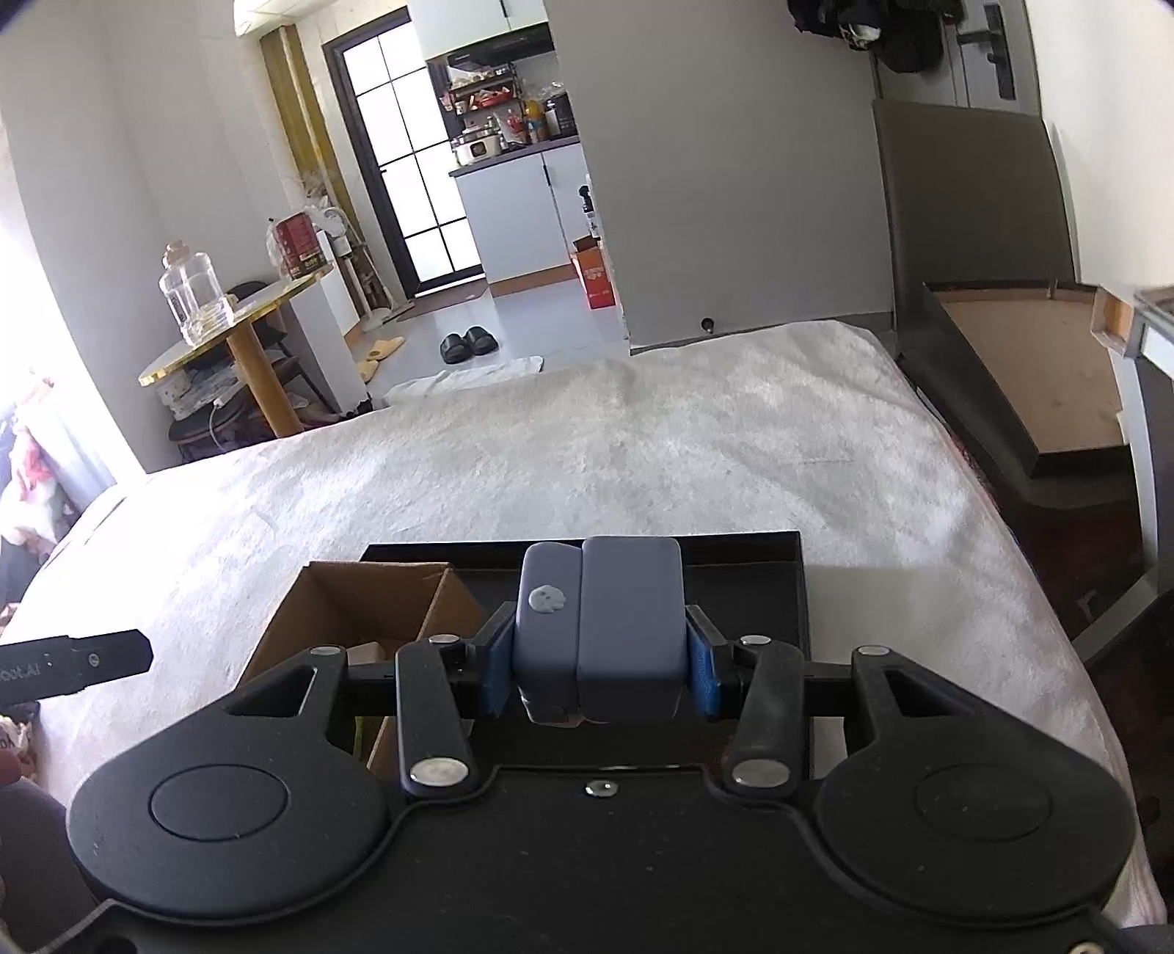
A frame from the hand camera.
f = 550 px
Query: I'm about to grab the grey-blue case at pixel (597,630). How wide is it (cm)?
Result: The grey-blue case at pixel (597,630): about 2.3 cm.
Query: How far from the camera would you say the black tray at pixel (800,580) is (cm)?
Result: Maybe 37.7 cm.
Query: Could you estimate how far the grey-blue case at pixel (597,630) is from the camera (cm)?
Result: It's about 11.5 cm away.
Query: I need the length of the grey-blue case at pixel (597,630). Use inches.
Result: It's 1.7 in long.
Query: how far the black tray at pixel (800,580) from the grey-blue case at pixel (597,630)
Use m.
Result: About 0.303 m apart.
